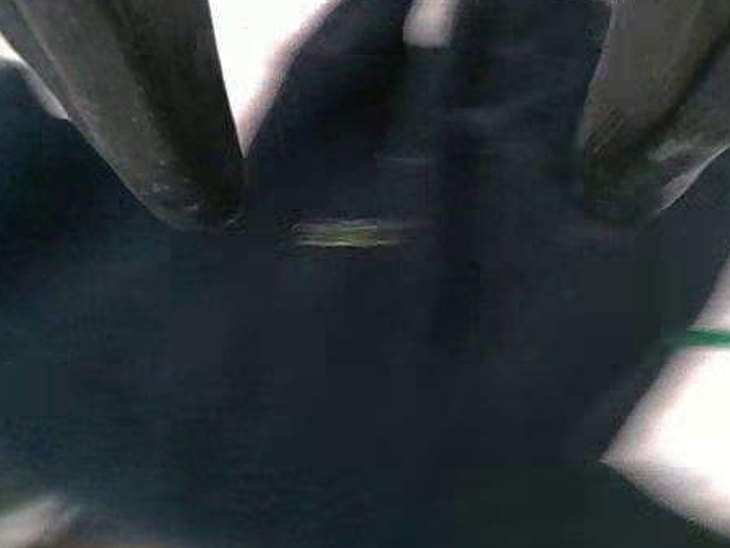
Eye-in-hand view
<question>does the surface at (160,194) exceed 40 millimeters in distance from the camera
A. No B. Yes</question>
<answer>B</answer>
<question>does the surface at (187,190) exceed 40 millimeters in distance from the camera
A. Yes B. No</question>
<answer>A</answer>
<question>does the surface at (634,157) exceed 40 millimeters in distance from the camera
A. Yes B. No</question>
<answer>A</answer>
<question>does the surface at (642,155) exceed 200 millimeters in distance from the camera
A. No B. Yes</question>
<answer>A</answer>
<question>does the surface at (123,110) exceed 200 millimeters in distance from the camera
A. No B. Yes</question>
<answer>A</answer>
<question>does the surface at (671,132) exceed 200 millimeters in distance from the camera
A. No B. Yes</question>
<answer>A</answer>
